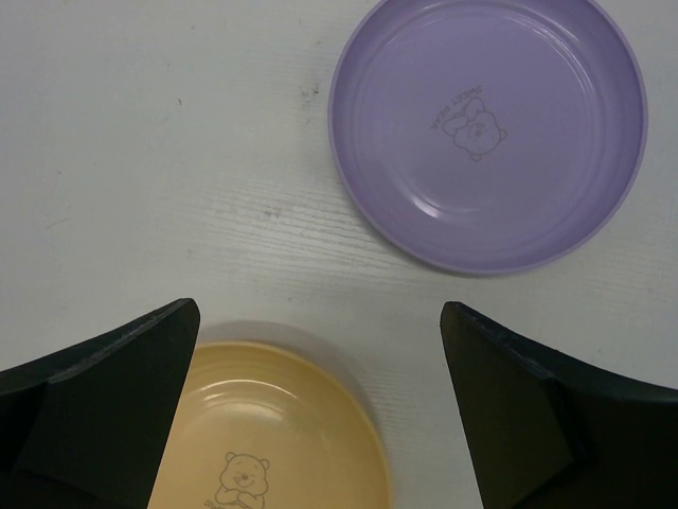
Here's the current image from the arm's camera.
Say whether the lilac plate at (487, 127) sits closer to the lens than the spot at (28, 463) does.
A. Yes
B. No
B
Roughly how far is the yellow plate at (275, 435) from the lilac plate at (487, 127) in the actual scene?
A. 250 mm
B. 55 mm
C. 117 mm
A
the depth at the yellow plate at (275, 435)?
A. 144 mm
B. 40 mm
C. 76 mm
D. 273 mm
D
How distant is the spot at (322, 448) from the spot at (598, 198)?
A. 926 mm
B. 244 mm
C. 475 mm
B
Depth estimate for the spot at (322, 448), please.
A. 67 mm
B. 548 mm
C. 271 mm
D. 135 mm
C
